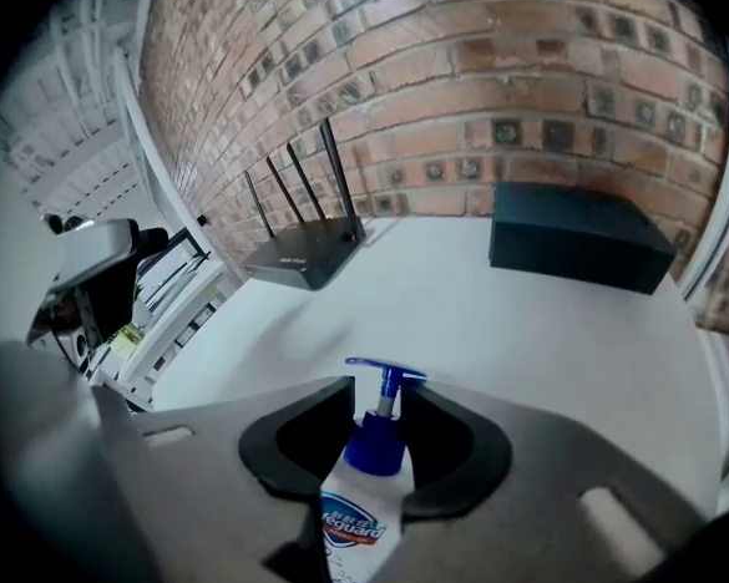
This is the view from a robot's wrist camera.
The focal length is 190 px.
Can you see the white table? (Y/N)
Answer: Y
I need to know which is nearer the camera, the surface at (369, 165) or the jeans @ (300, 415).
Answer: no jeans in this image
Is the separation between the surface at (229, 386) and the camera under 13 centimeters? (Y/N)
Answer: N
